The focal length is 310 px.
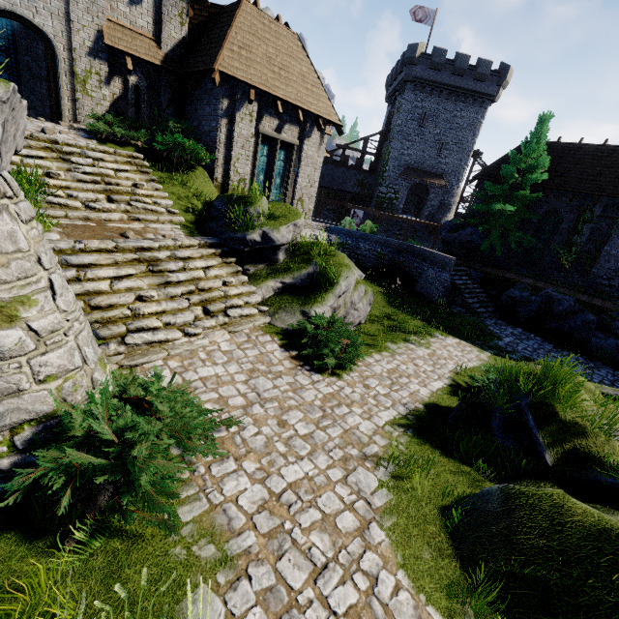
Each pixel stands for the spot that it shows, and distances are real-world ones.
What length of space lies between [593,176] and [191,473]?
27748 mm

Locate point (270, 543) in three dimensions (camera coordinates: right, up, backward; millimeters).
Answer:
(-467, -2784, -3689)

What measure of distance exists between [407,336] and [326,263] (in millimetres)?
4418

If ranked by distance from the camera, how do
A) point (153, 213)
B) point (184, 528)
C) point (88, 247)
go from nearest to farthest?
point (184, 528) < point (88, 247) < point (153, 213)

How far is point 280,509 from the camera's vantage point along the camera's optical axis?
4.11m

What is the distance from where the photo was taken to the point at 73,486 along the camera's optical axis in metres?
3.29

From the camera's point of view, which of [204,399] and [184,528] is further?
[204,399]

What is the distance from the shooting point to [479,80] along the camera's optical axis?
3381 cm

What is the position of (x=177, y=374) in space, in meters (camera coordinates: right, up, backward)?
(-2.58, -1.28, -6.05)

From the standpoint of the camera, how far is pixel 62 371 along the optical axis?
3.64m

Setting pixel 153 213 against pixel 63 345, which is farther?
pixel 153 213

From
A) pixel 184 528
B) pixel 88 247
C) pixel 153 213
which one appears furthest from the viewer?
pixel 153 213

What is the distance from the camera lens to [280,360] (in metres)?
7.62

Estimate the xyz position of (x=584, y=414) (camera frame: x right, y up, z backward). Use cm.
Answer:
(530, -202, -596)

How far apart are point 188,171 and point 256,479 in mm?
11491

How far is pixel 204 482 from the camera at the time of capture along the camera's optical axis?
13.8 ft

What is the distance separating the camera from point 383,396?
294 inches

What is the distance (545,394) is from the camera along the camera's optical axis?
640 centimetres

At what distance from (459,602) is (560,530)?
1608 millimetres

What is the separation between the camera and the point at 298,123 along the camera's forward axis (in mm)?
14039

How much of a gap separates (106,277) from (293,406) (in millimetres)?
4837

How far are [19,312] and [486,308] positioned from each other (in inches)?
772
